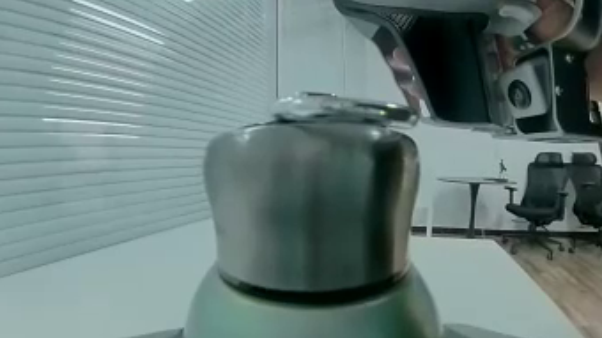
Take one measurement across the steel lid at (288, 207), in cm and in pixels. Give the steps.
True span: about 7.3 cm
Edges: (211, 207), (413, 207)
Span in the image = 413 - 211 = 202 px
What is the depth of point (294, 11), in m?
1.067
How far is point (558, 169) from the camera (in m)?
2.476
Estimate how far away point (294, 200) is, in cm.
8.4
